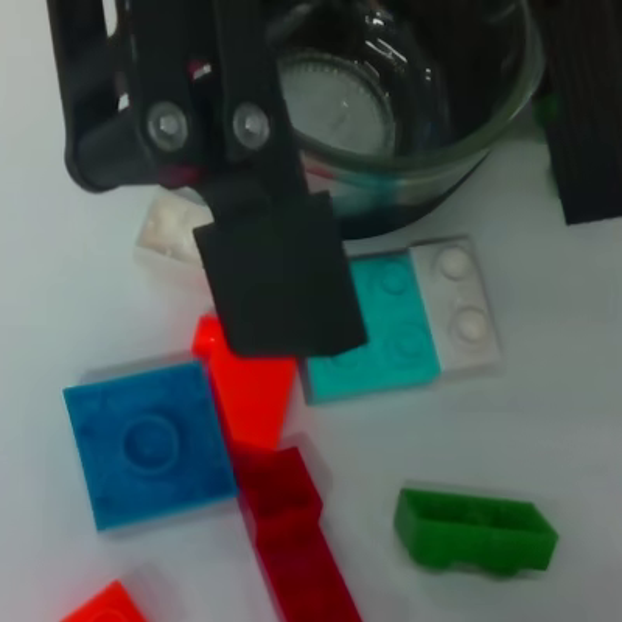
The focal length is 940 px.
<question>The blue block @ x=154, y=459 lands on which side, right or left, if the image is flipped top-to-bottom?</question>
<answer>left</answer>
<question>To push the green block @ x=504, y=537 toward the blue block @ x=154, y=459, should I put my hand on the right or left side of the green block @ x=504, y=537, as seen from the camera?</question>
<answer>right</answer>
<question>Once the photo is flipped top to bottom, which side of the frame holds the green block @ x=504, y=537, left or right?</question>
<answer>right</answer>
